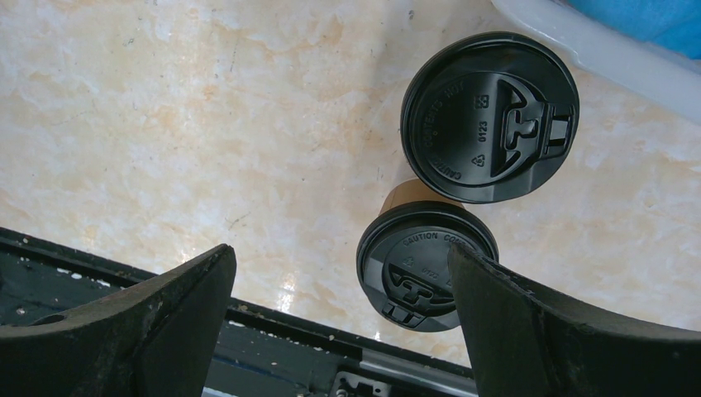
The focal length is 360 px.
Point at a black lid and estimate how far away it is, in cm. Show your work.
Location: (490, 107)
Edge pixels: (401, 125), (578, 110)
Size in the image = sqrt((578 - 401)^2 + (125 - 110)^2) = 178 px
True size ≈ 8.4 cm
Depth = focal length * true size / size in the image = 360 * 8.4 / 178 = 17.0 cm
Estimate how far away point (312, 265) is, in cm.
35.1
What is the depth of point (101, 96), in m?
0.31
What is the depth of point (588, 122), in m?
0.26
